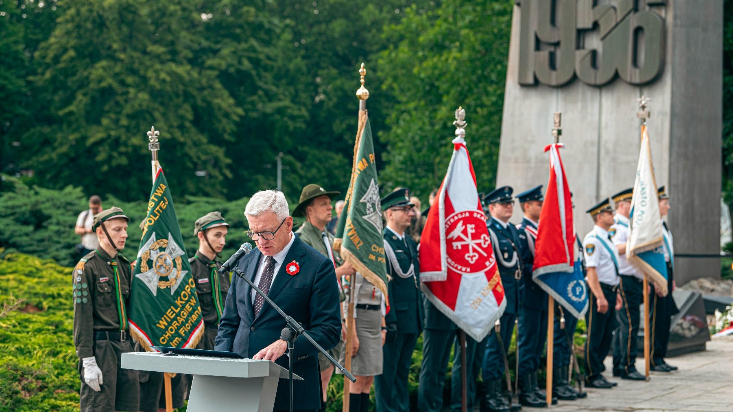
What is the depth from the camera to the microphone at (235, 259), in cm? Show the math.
Edge pixels: (220, 273), (250, 243)
True size across the view ≈ 18.9 cm
Size in the image = √((250 - 220)² + (273 - 243)²) = 42 px
Focal length ≈ 1900 px
Depth = focal length · true size / size in the image = 1900 · 18.9 / 42 = 855.0 cm
